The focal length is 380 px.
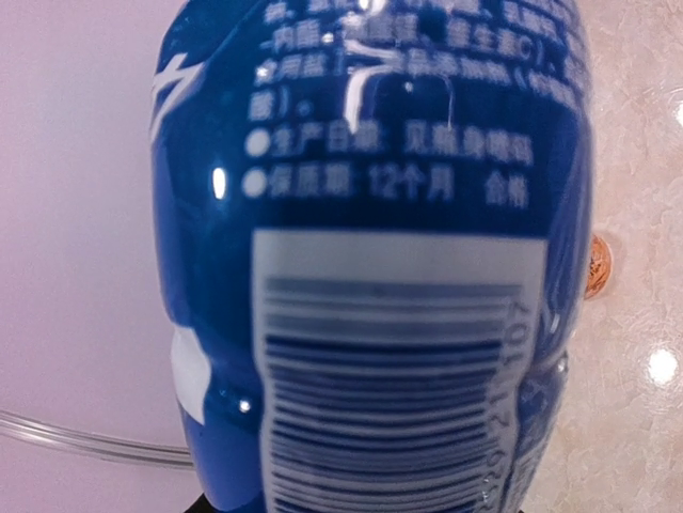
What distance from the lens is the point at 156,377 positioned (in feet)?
1.797

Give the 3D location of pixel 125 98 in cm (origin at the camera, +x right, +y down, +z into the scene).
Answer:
(-33.5, -24.4, 48.0)

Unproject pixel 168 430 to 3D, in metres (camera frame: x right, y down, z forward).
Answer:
(-0.304, 0.300, 0.561)

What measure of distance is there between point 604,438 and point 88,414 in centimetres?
70.4

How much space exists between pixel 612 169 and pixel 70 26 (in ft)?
2.489

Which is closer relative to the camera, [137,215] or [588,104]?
[588,104]

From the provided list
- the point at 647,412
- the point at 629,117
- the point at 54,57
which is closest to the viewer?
the point at 647,412

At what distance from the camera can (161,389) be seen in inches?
21.75

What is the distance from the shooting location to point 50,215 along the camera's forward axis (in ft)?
1.471

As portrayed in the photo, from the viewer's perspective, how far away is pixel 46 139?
43.0cm

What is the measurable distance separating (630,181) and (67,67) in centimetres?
74.3

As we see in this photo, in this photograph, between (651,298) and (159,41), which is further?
(159,41)

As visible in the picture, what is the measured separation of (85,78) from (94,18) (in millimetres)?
109

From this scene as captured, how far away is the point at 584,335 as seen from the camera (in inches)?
11.11

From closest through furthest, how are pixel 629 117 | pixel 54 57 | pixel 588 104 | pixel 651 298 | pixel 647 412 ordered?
pixel 647 412
pixel 651 298
pixel 629 117
pixel 588 104
pixel 54 57

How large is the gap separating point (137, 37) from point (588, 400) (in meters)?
0.748

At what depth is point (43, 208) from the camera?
0.442 m

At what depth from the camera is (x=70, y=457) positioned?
441 millimetres

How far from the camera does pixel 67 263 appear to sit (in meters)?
0.469

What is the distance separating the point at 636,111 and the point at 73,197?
0.717 meters

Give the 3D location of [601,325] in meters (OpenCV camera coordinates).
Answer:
(0.224, 0.059, 0.270)

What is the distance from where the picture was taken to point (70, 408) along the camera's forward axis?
1.574 ft

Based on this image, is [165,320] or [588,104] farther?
[165,320]
